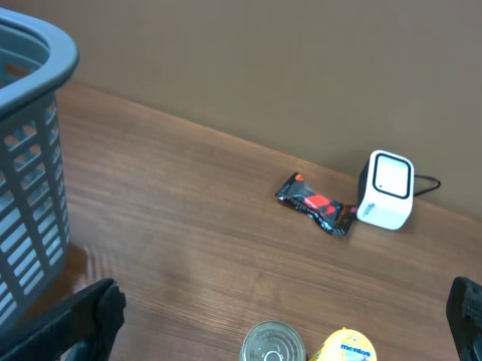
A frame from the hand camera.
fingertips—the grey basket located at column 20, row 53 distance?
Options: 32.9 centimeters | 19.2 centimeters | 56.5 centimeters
32.9 centimeters
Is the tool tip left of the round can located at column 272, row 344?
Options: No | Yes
No
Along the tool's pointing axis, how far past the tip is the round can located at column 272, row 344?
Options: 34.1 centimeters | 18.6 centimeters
18.6 centimeters
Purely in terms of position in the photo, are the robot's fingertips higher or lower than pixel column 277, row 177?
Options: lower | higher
lower
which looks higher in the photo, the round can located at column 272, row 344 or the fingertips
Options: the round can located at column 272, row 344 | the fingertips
the fingertips
